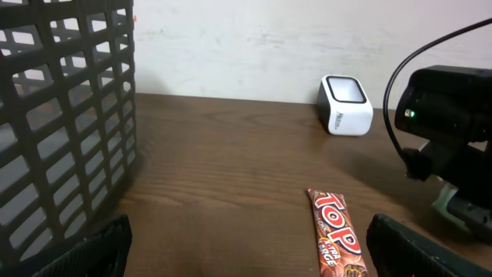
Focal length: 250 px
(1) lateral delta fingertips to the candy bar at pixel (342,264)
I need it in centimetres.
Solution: Right: 10 centimetres.
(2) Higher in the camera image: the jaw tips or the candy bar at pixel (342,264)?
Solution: The jaw tips.
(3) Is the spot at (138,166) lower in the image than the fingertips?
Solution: No.
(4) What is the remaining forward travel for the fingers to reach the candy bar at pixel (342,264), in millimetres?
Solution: 99 millimetres.
